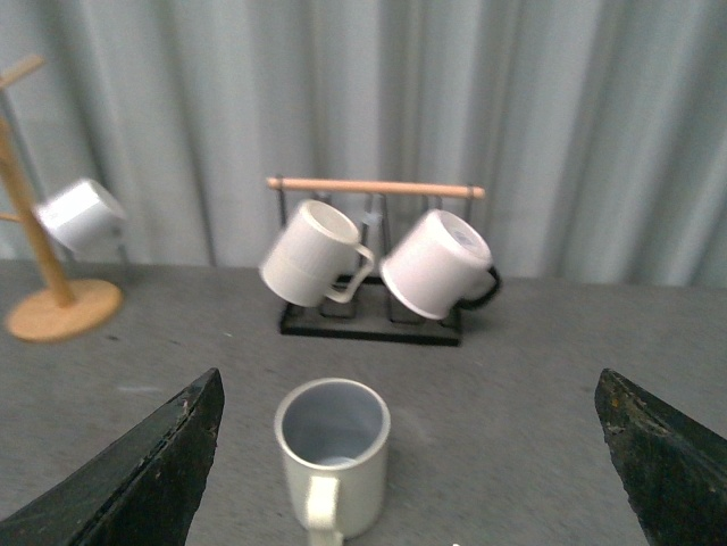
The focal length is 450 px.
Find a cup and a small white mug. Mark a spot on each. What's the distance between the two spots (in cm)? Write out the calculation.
Cup: pixel (332, 423), depth ~ 38.5 cm
Small white mug: pixel (440, 264), depth ~ 46.1 cm
Offset across the image ~ 17.3 cm
Depth offset = 46.1 - 38.5 = 7.6 cm
Total distance = sqrt(offset across the image**2 + depth offset**2) = sqrt(17.3**2 + 7.6**2) = 18.9 cm
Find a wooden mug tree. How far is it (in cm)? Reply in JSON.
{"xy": [61, 312], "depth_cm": 58.6}
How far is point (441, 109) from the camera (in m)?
0.596
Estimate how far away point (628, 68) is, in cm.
56.4
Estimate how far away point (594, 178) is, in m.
0.641
